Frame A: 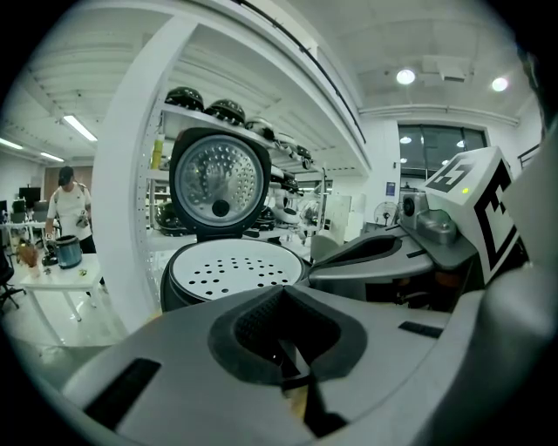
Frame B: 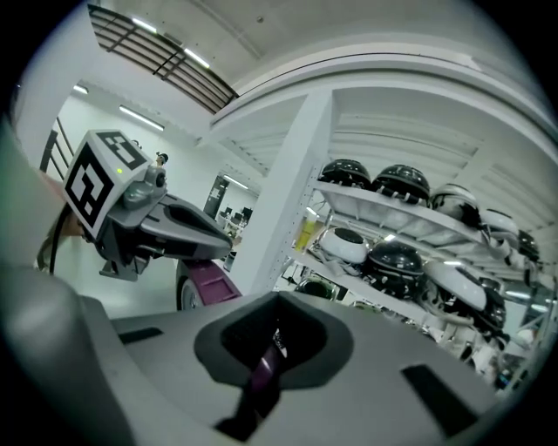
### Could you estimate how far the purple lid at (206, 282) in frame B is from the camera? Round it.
~0.12 metres

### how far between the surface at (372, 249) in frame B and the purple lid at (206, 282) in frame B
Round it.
~0.79 metres

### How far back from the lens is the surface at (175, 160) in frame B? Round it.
~2.85 metres

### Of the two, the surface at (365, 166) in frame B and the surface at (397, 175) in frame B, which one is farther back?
the surface at (365, 166) in frame B

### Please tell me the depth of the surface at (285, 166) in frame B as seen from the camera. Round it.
~0.74 metres

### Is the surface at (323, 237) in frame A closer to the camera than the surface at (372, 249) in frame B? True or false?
false

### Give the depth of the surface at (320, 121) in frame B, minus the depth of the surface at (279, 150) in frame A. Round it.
-0.46 metres

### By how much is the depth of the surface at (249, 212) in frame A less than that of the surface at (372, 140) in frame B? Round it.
0.87 metres

